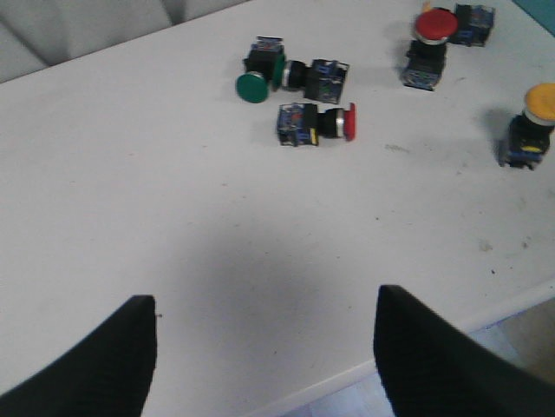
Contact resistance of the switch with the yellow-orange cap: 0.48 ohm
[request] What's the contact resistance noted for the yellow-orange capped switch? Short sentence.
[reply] Its contact resistance is noted as 0.48 ohm.
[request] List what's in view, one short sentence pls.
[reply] Push-button switches with green, red and yellow-orange caps, a white tabletop and two dark gripper fingers.
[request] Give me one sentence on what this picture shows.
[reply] A wrist or gripper camera looks down at a worn white tabletop with several push-button switches scattered near the top, and two dark gripper fingers poke in at the bottom.
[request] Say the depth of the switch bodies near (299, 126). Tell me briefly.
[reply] The estimated depth of the switch bodies near (299, 126) from the camera is 395 millimetres.
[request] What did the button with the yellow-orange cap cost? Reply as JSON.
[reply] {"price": null, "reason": "can't tell the price from a photo"}
